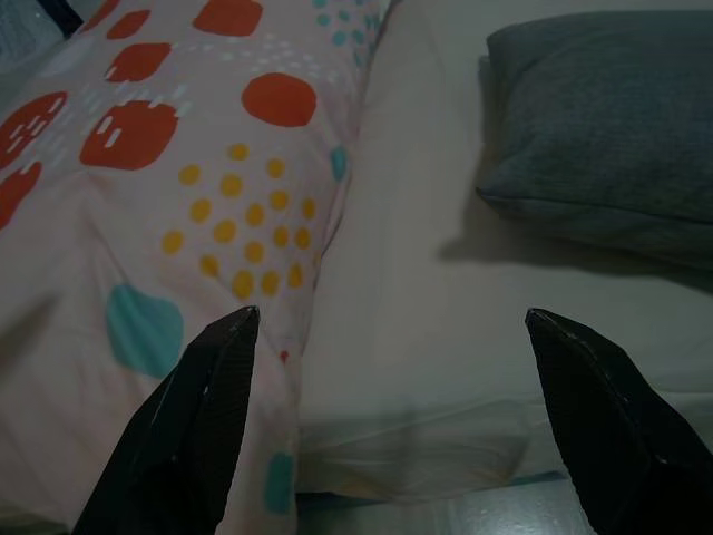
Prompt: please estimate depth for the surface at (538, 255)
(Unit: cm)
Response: That's 37.0 cm.

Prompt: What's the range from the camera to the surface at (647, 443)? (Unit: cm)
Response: The camera is 6.7 cm from the surface at (647, 443).

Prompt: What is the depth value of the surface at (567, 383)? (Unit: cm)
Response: It's about 9.2 cm away.

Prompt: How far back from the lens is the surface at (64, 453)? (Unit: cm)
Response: The camera is 26.0 cm from the surface at (64, 453).

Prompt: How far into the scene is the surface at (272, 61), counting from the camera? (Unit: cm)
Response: Roughly 37.0 cm from the viewpoint.

